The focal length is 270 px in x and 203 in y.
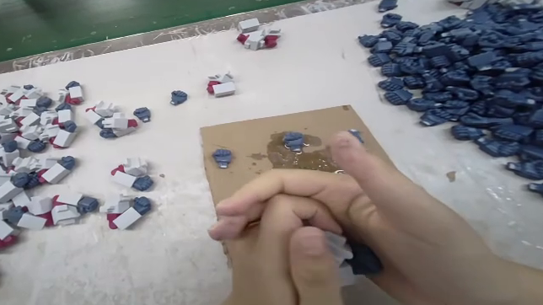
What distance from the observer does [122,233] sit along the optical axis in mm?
242

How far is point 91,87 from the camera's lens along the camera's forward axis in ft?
0.96

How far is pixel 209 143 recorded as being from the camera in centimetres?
28.1

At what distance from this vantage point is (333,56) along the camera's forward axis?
0.34 metres

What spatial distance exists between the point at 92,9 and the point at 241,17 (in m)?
0.39

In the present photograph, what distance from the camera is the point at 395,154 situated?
0.30 metres

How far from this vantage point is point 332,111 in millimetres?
311

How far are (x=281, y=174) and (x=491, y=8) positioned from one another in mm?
385

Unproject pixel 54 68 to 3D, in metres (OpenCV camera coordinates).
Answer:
(-0.308, -0.159, 0.296)

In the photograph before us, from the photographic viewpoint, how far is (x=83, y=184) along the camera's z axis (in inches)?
9.97

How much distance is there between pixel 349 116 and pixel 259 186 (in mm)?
189

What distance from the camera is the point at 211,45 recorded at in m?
0.33

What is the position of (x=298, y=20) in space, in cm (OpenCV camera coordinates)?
(4.0, -23.2, 35.9)

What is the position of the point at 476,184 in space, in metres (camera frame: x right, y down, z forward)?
(0.152, 0.028, 0.303)

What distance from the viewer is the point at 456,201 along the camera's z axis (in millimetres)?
297
